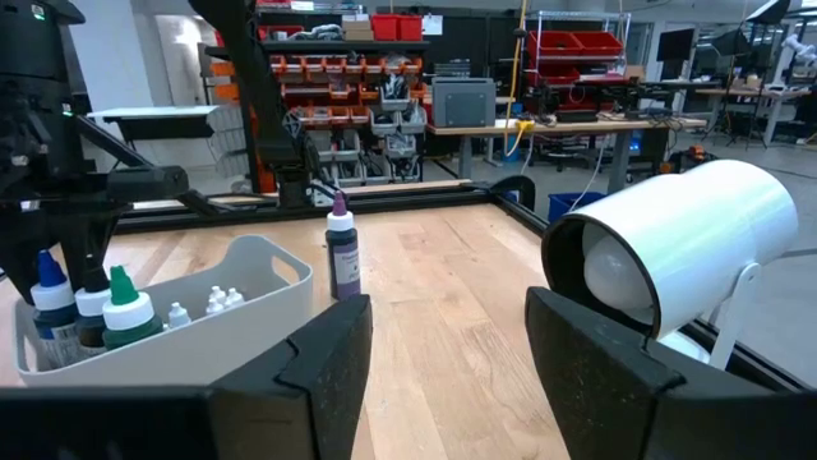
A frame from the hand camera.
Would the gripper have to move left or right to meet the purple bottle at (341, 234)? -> left
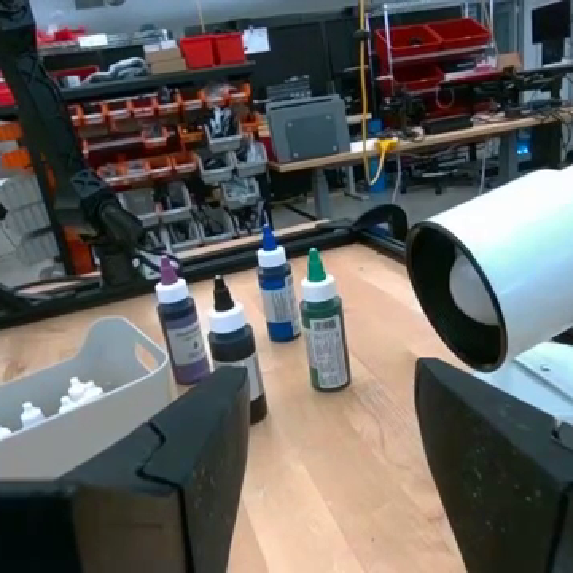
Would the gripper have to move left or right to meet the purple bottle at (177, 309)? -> left
